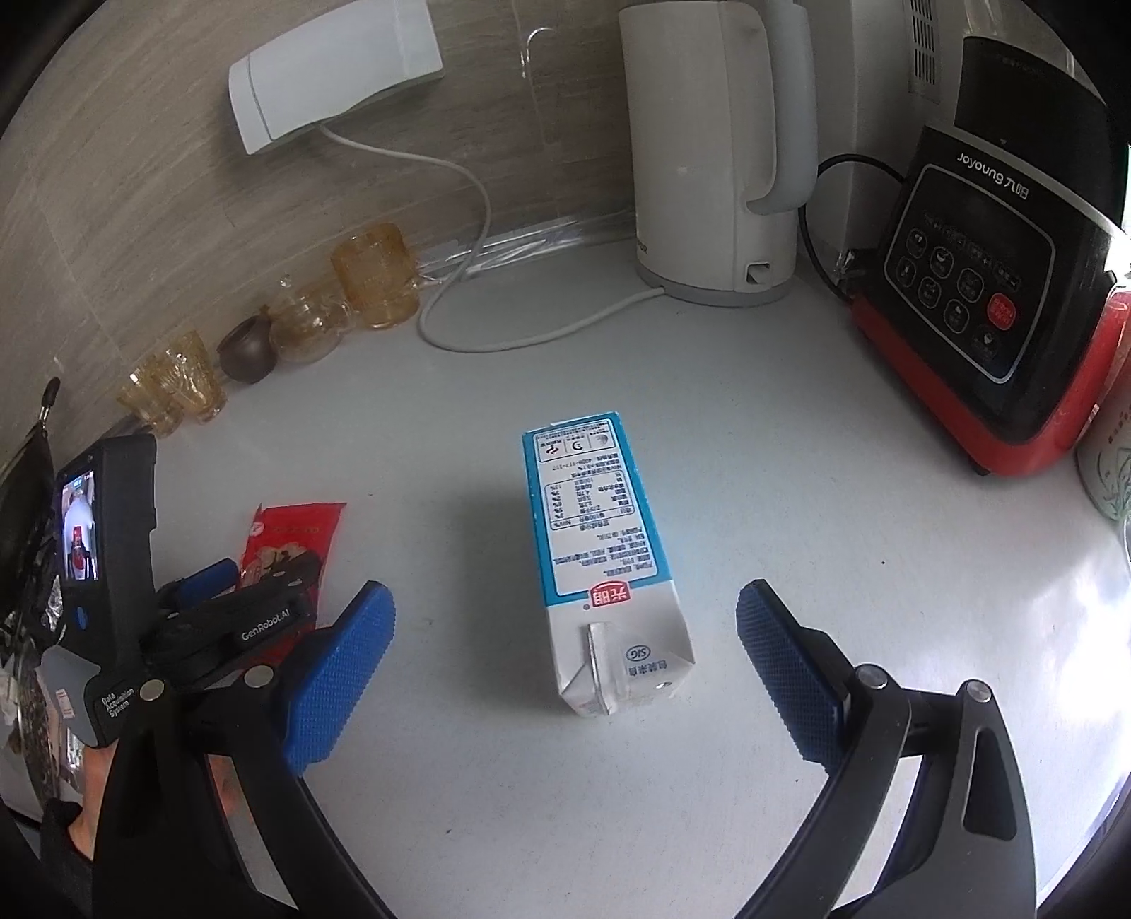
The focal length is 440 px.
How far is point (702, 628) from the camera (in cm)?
17.5
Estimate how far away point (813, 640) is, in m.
0.08
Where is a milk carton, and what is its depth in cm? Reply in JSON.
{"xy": [618, 630], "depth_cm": 12.0}
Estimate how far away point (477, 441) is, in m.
0.27
